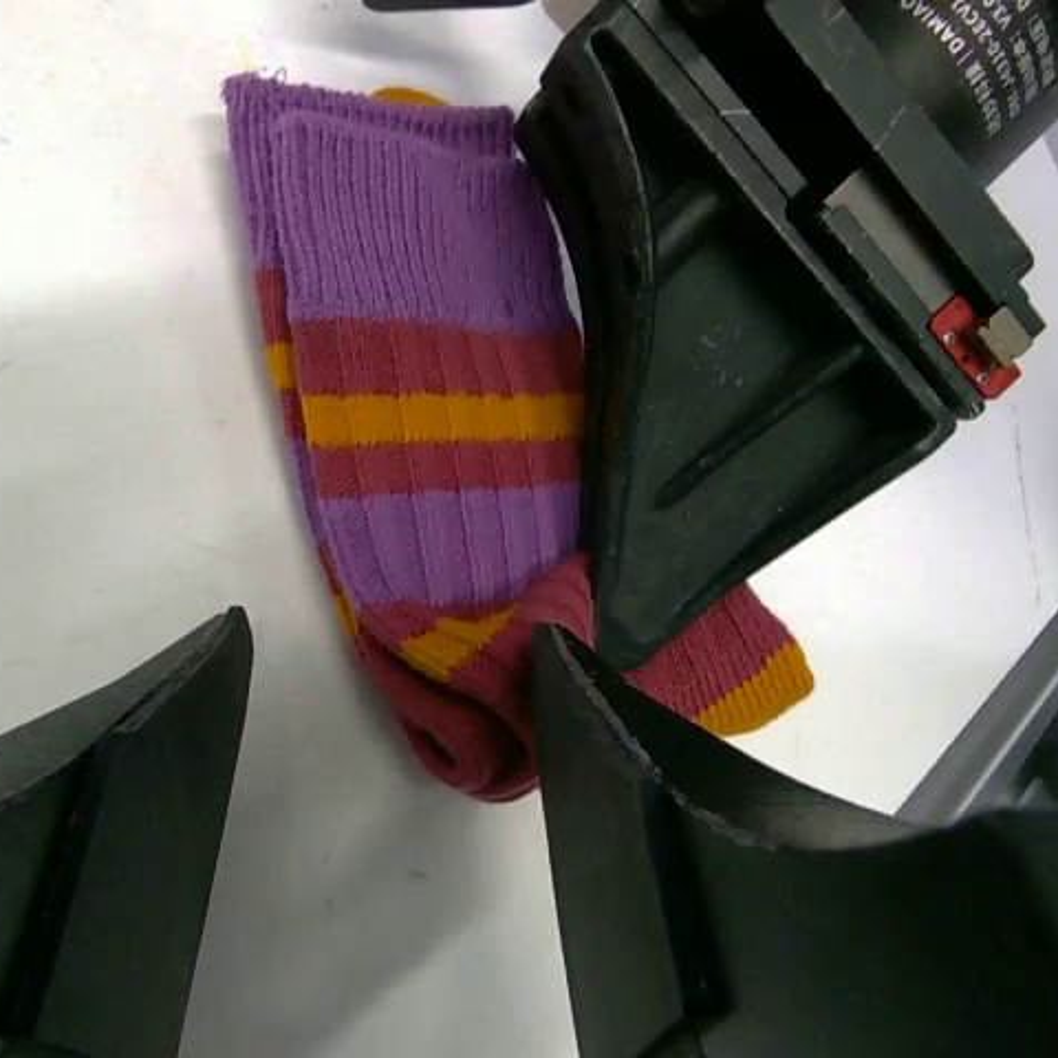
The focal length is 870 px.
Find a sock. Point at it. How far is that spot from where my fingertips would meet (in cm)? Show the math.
Where the fingertips would meet: pixel (387, 637), depth ≈ 14.9 cm
Sock: pixel (417, 325), depth ≈ 18.1 cm
Forward = object depth − fingertip depth = 18.1 − 14.9 = 3.2 cm
Right of the fingertips ≈ 0.5 cm
Down from the fingertips ≈ -6.2 cm
Distance = √(forward² + right² + down²) = √(3.2² + 0.5² + (-6.2)²) = 7.0 cm
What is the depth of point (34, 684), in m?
0.146
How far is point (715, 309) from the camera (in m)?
0.157
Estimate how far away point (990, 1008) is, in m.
0.035
